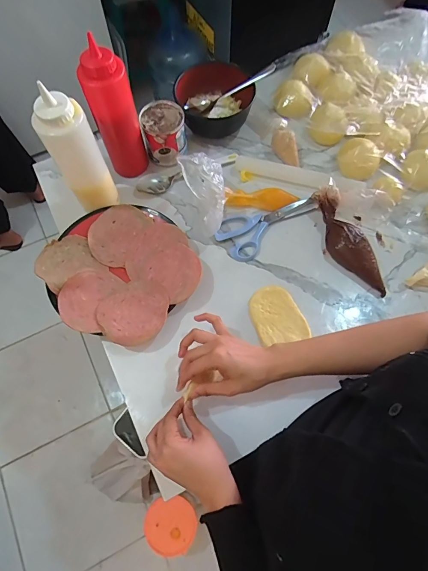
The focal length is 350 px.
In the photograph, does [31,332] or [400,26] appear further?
[31,332]

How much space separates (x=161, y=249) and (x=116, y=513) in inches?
41.73

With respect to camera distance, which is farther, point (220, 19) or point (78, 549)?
point (220, 19)

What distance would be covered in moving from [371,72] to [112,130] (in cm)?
49.8

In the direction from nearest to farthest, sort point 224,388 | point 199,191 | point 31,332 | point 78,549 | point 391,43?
1. point 224,388
2. point 199,191
3. point 391,43
4. point 78,549
5. point 31,332

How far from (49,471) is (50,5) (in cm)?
163.0

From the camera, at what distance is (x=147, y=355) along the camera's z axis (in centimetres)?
50.5

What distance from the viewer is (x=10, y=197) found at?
1.515m

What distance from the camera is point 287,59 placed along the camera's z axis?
716mm

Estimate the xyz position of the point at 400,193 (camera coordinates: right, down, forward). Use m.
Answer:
(0.311, -0.153, 0.574)

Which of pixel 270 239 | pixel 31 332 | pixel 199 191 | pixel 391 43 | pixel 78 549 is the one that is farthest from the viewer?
pixel 31 332

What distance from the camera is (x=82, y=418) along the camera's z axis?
4.167 ft

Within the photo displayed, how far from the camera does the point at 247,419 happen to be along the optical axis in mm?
471

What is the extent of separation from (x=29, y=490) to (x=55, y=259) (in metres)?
1.062

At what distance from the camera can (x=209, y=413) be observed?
1.543 feet

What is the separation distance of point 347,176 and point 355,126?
0.265 feet

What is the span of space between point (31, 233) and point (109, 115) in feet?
4.066

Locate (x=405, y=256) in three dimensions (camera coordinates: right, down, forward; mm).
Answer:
(308, -47, 557)

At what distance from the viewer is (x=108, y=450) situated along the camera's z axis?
1.165 meters

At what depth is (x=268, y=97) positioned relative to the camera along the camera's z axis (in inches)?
26.87

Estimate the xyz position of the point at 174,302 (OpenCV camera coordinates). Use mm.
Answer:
(-58, 25, 503)

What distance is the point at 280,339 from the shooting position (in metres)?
0.510

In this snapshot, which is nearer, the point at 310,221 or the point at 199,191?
the point at 199,191
